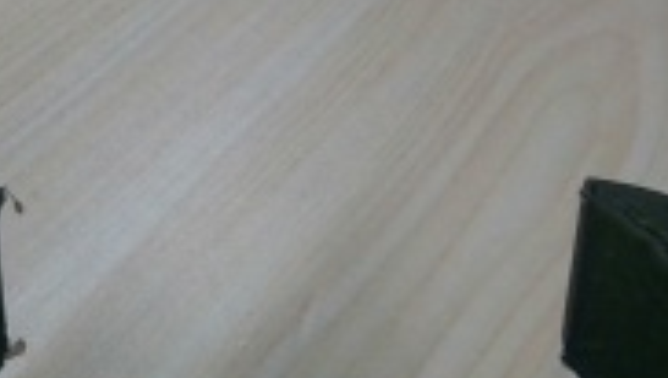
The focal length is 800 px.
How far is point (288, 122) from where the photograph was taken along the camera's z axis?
15.4 cm

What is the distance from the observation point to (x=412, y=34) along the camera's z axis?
17.6cm

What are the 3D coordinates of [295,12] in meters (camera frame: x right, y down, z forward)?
(-0.009, -0.038, 0.171)

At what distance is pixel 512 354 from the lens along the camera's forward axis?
141 mm

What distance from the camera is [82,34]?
0.152m

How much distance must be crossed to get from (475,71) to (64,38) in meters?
0.086

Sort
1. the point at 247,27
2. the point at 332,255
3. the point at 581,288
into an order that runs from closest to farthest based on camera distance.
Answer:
the point at 581,288
the point at 332,255
the point at 247,27

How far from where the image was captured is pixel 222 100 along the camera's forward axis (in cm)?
15.3

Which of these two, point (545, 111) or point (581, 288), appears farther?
point (545, 111)

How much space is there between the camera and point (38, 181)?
0.435 ft

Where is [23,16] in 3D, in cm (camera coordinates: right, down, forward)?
(-6.1, -3.4, 15.0)

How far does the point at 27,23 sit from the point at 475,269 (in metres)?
0.097

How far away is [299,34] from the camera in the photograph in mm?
167

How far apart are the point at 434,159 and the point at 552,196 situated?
0.024 meters

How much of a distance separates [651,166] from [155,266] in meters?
0.105

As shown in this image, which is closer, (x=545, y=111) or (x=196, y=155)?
(x=196, y=155)

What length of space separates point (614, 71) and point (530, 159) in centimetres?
3.7

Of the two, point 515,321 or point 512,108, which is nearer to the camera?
point 515,321

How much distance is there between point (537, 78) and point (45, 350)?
11.7 cm

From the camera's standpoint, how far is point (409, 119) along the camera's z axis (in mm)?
163

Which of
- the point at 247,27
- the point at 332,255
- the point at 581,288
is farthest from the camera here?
the point at 247,27

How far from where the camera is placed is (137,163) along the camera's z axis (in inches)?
5.52

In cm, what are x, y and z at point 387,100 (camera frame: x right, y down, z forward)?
(1.0, -1.8, 16.4)
